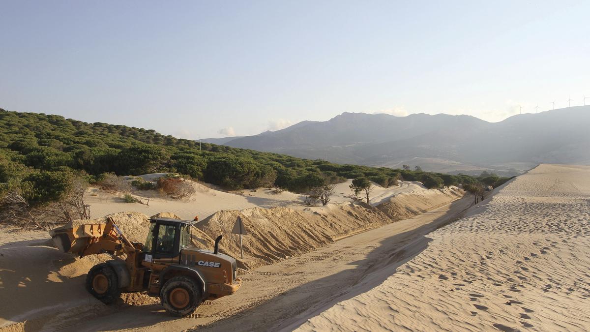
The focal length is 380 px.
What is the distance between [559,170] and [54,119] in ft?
268

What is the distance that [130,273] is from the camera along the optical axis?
30.4 feet

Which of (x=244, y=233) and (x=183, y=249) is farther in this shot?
(x=244, y=233)

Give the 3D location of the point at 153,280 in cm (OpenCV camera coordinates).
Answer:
(-343, 277, 912)

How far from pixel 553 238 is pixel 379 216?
1834cm

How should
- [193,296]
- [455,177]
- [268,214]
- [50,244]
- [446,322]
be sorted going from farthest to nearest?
[455,177] → [268,214] → [50,244] → [193,296] → [446,322]

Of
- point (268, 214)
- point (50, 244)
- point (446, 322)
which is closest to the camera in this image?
point (446, 322)

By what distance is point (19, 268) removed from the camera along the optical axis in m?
8.95

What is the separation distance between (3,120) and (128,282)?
52311 millimetres

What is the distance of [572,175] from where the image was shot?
5297 cm

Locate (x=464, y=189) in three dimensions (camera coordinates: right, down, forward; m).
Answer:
(20.47, 2.78, 45.31)

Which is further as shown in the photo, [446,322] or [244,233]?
[244,233]

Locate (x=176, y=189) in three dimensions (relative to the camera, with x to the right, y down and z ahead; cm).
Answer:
(-718, 140, 2283)

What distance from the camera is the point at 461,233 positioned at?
15641mm

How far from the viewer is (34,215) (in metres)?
13.4

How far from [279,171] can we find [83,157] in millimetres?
18302

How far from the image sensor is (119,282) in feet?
29.4

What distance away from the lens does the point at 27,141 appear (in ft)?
110

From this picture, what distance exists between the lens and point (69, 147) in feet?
113

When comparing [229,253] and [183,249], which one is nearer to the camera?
[183,249]

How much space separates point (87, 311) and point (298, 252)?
11.1 meters

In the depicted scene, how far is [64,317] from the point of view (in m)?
8.47

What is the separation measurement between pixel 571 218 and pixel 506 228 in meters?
6.31
